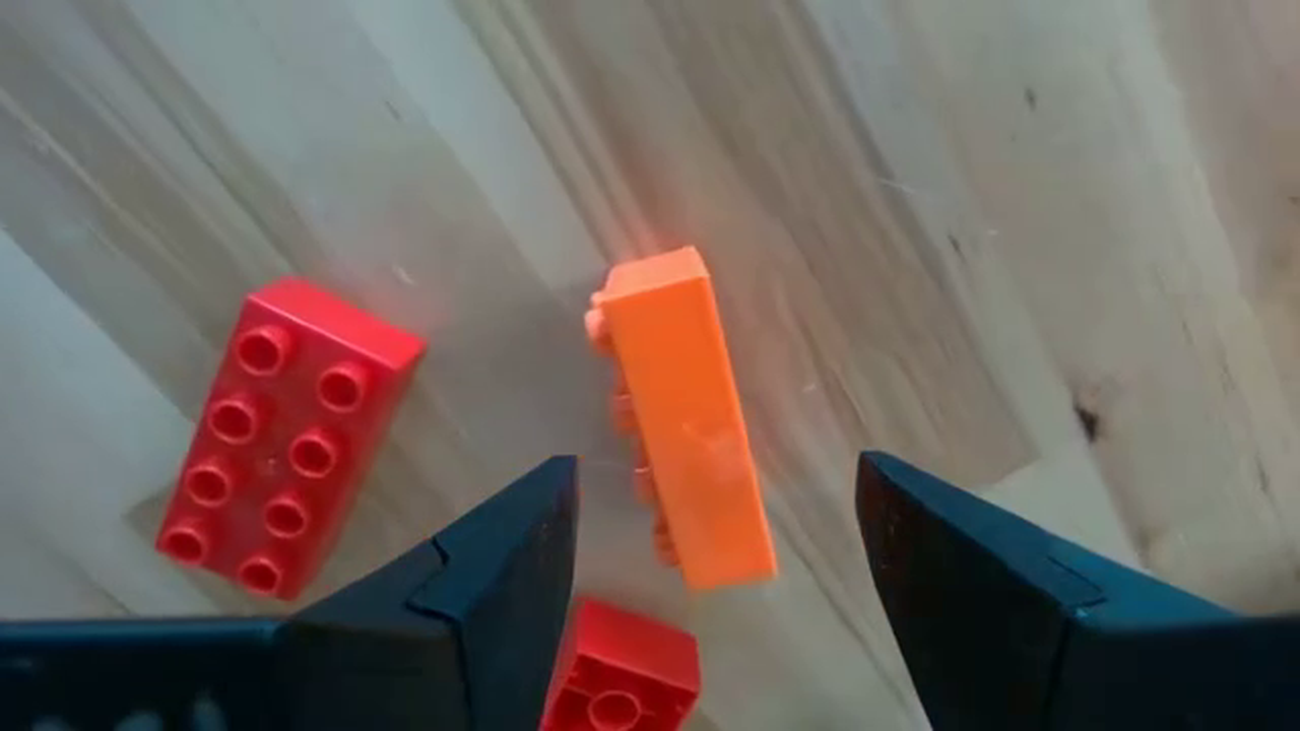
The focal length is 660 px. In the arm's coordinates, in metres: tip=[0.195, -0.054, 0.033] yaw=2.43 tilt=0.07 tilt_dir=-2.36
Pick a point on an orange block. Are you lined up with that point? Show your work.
Orange block: at (687, 415)
Spot straight below the gripper: (716, 432)
Error right in the image ≈ -0.005 m
Error up in the image ≈ 0.003 m
Image right, in the arm's axes = (cos(yaw), sin(yaw)) = (cos(2.43), sin(2.43)) = (-0.757, 0.653)
Image up, in the arm's axes = (-sin(yaw), cos(yaw)) = (-0.653, -0.757)
Move = error right × image right + error up × image up = -0.005 × (-0.757, 0.653) + 0.003 × (-0.653, -0.757) = (0.002, -0.006) m
Goal = tip + move = (0.195, -0.054) + (0.002, -0.006) = (0.197, -0.060) m
Distance to move = √(0.002² + (-0.006)²) = 0.006 m
Lined up (within 0.02 m)? 0.006 < 0.02, so yes
